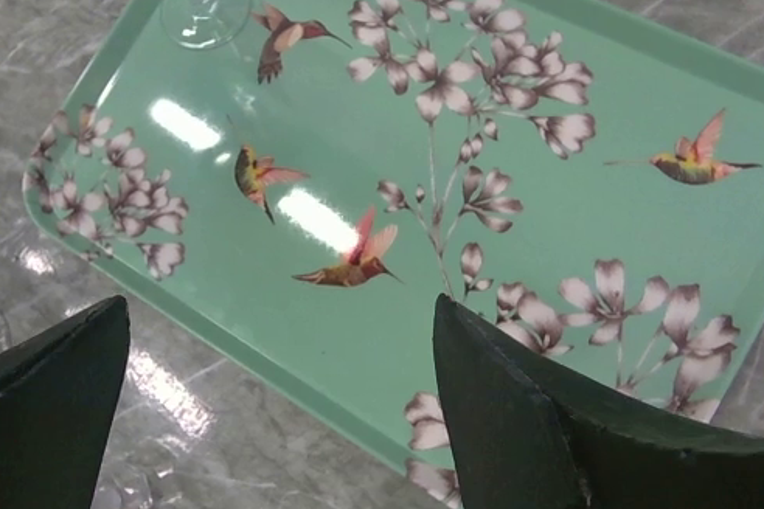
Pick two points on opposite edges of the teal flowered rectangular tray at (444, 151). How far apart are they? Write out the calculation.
Actual size ≈ 45.1 cm
Edge pixels: (121, 18), (741, 359)
Apparent size = sqrt((741 - 121)^2 + (359 - 18)^2) = 708 px
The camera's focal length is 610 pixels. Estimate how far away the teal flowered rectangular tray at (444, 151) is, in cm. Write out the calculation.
Depth = focal length * actual size / apparent size = 610 * 45.1 / 708 = 38.9 cm
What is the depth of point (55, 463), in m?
0.10
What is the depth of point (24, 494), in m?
0.09
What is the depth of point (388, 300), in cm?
38.0
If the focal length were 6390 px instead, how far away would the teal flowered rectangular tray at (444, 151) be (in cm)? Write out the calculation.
Depth = focal length * actual size / apparent size = 6390 * 45.1 / 708 = 407.0 cm
